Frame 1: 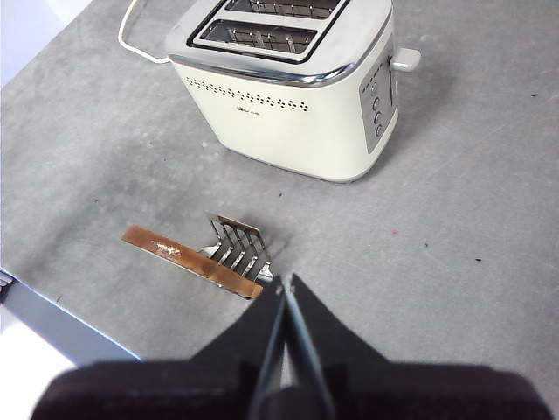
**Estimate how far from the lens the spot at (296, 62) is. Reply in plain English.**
Seen from the camera, the spot at (296, 62) lies at a depth of 38.1 cm.

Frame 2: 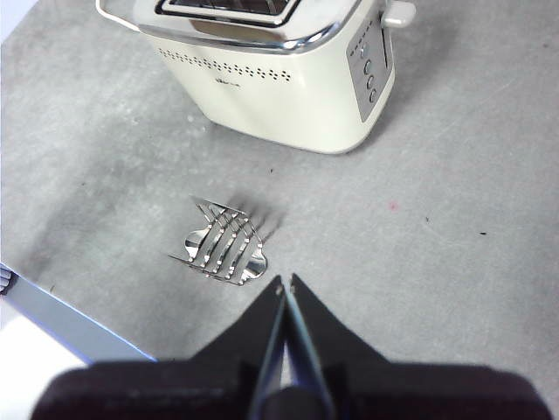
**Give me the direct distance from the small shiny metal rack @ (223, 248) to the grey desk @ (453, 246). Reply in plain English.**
The distance separating the small shiny metal rack @ (223, 248) and the grey desk @ (453, 246) is roughly 25.5 cm.

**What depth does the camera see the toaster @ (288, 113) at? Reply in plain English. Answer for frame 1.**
From the look of it, the toaster @ (288, 113) is 41.5 cm from the camera.

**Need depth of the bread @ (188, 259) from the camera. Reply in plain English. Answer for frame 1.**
From the lens, the bread @ (188, 259) is about 36.4 cm away.

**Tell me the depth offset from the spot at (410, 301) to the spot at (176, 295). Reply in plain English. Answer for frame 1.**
The depth gap between the spot at (410, 301) and the farther spot at (176, 295) is 7.9 cm.

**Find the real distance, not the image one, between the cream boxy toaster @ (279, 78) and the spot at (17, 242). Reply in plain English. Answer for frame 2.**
Straight-line distance, the cream boxy toaster @ (279, 78) to the spot at (17, 242): 48.0 cm.

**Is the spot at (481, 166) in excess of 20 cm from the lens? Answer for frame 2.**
yes

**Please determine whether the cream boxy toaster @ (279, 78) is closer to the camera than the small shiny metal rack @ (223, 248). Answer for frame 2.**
yes

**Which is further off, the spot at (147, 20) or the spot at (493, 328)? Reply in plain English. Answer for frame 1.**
Of the spot at (147, 20) and the spot at (493, 328), the more distant from the viewpoint is the spot at (147, 20).

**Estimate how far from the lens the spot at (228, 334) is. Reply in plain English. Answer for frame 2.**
The camera sees the spot at (228, 334) at a depth of 9.0 cm.

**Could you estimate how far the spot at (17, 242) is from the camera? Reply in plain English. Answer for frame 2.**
The depth of the spot at (17, 242) is 58.4 cm.

